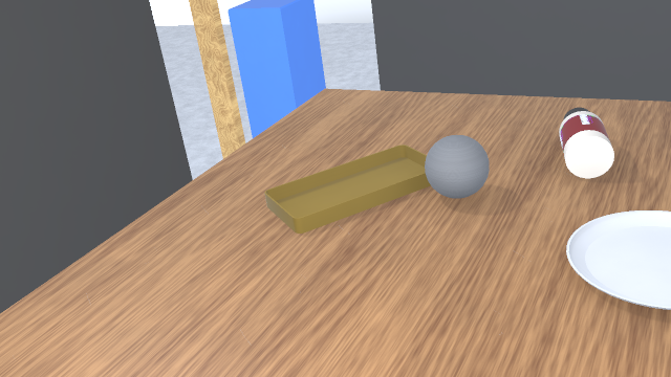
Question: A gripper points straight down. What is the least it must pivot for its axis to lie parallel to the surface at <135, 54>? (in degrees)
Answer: 0°

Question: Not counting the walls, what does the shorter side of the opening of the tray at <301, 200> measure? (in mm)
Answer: 75 millimeters

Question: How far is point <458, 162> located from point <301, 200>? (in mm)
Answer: 165 millimeters

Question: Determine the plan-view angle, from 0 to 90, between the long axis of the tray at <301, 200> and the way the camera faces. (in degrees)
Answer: 65°

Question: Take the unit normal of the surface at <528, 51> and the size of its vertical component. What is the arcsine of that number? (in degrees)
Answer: 0°

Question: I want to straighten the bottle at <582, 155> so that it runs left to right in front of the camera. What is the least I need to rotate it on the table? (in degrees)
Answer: 79°

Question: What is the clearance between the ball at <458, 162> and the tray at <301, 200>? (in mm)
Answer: 7 millimeters

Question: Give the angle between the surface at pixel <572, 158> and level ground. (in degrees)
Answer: 90°

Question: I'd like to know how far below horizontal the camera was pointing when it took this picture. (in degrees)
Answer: 26°

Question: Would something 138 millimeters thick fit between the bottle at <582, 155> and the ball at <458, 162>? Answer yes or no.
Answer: No

